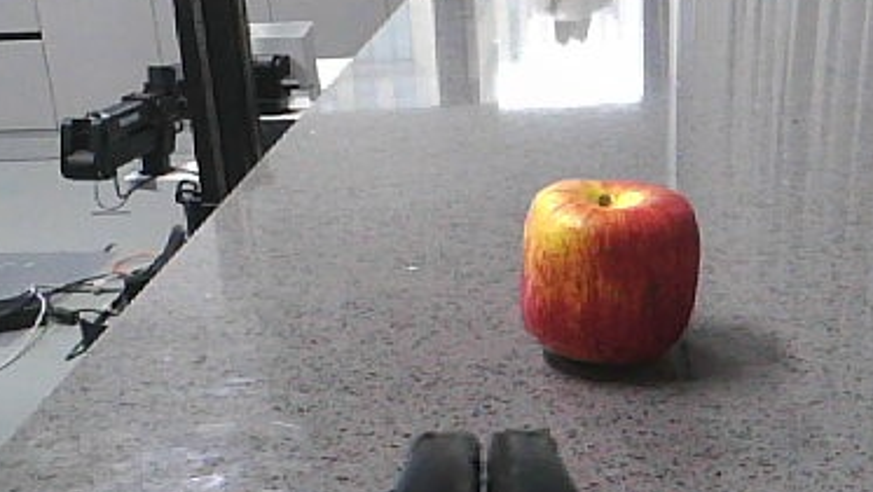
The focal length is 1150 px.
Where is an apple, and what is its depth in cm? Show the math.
Position in the image: (609, 242)
Endpoints: (603, 364), (616, 182)
Size in the image = √((616 − 603)² + (364 − 182)²) = 182 px
True size ≈ 7.0 cm
Depth = focal length × true size / size in the image = 1150 × 7.0 / 182 = 44.2 cm
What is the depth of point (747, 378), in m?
0.421
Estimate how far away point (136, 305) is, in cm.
53.2
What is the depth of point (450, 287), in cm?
53.1
